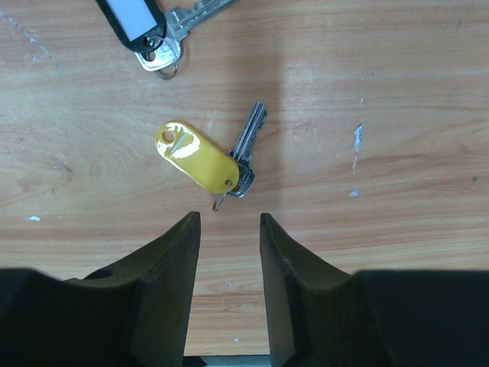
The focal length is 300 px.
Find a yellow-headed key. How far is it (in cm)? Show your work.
Pixel: (179, 143)
Endpoints: (160, 128), (234, 186)
Span in pixels = sqrt((234 - 160)**2 + (186 - 128)**2) = 94 px
Real span ~ 4.8 cm
Distance = focal length * real span / span in pixels = 300 * 4.8 / 94 = 15.3 cm
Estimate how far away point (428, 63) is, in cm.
13.4
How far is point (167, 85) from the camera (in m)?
0.14
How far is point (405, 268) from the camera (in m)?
0.19
